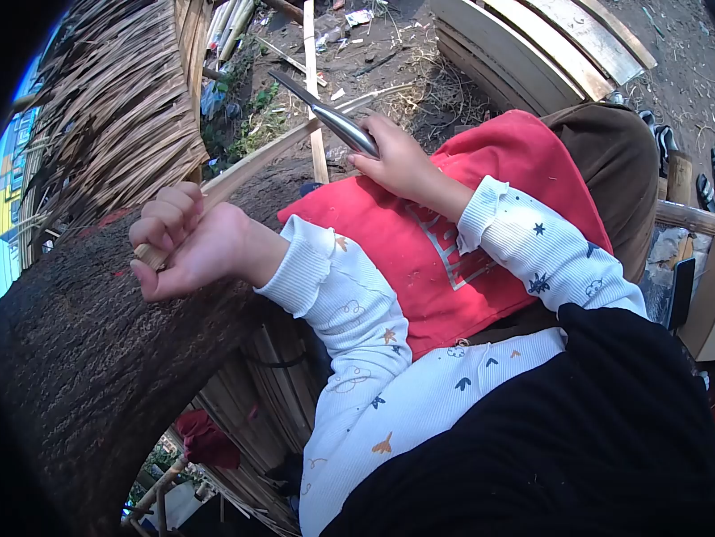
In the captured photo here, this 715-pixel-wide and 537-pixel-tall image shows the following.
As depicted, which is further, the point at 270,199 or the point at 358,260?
the point at 270,199

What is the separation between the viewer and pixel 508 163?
271 millimetres

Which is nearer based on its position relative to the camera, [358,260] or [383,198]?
[358,260]

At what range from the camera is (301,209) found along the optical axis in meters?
0.339

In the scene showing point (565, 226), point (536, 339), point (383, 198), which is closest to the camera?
point (565, 226)

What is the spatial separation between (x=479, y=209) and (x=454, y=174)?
0.309 feet

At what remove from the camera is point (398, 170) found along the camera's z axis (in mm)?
285

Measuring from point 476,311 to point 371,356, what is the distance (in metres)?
0.168

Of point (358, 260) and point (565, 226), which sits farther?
point (358, 260)

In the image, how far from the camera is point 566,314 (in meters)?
0.216

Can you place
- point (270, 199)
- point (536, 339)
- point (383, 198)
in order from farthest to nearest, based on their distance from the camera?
point (270, 199) → point (383, 198) → point (536, 339)

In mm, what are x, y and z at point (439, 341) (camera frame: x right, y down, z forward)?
(116, 108, 377)

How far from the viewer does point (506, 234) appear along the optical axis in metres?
0.255

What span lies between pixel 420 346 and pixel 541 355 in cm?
18.6

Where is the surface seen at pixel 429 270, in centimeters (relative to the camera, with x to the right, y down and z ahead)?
(9.0, 0.2, 33.8)

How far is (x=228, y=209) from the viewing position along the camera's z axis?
202mm

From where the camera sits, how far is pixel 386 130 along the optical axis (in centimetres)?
29.2

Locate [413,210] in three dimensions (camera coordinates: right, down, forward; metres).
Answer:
(0.072, -0.077, 0.351)

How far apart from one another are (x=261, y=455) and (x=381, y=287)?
2.768 ft

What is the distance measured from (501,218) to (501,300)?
0.470 feet

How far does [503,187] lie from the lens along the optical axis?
26.2cm

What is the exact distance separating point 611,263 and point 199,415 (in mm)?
1173

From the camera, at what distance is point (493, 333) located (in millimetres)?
354
